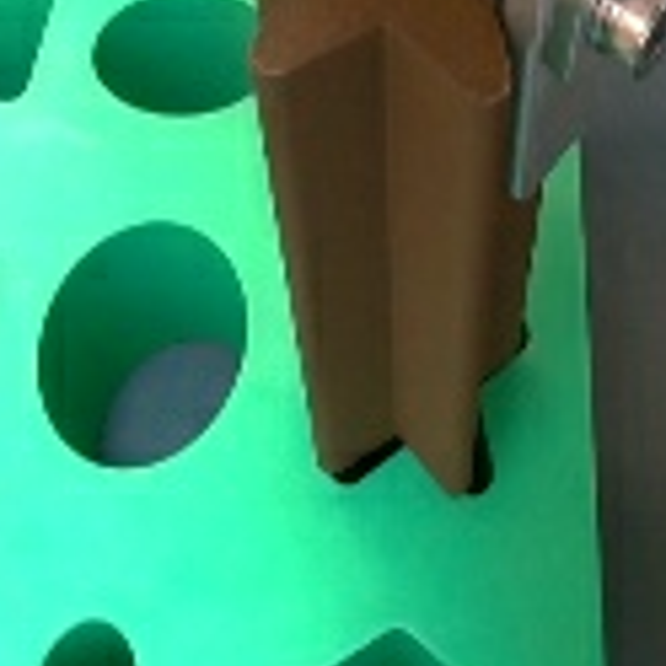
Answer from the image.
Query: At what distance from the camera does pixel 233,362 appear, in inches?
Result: about 9.9 inches
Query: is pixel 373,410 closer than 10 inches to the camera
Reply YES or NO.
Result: YES
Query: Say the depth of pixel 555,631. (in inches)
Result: about 6.9 inches
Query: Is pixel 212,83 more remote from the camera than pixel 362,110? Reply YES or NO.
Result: YES
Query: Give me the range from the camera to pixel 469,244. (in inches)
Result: about 4.8 inches
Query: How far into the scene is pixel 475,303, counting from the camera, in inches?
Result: about 5.3 inches
